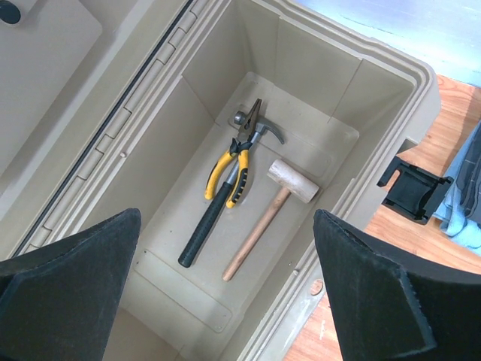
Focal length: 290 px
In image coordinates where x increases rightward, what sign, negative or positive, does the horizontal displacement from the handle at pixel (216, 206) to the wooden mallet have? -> positive
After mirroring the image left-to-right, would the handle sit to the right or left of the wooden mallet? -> right
